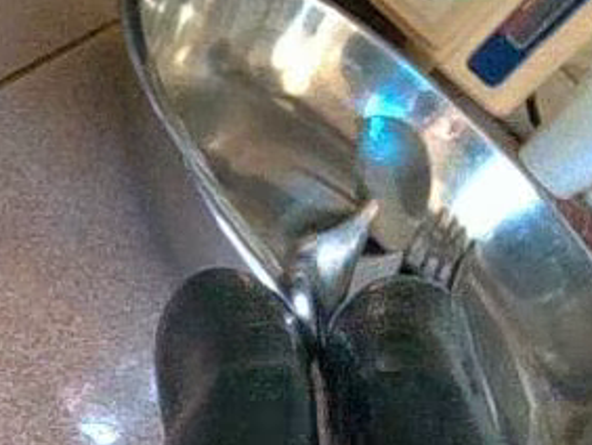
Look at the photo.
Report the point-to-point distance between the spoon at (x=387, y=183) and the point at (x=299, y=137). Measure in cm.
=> 3.5 cm
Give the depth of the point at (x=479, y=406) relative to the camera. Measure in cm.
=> 7.5 cm
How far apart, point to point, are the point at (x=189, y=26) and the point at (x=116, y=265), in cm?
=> 9.4 cm
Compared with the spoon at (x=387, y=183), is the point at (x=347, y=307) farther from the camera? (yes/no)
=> no
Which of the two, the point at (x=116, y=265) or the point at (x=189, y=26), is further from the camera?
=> the point at (x=189, y=26)
